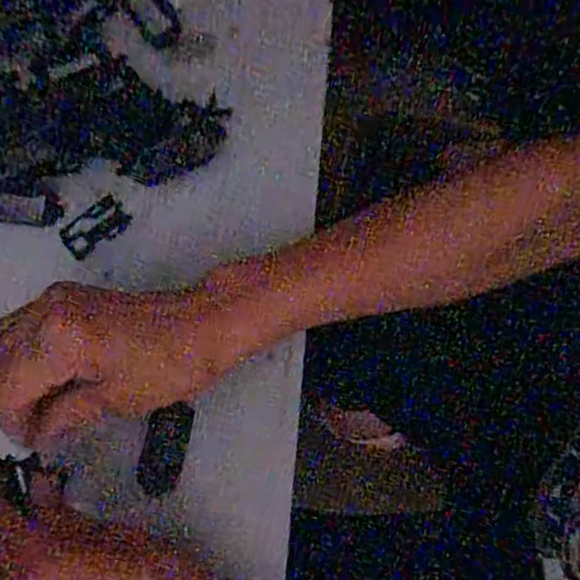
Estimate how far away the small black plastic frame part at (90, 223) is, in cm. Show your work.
Opposite edges: (64, 248), (124, 207)
Actual span: about 4.3 cm
Span in pixels = sqrt((124 - 64)^2 + (248 - 207)^2) = 73 px
Focal length: about 620 px
Distance from the camera = focal length * actual span / span in pixels = 620 * 4.3 / 73 = 36.5 cm
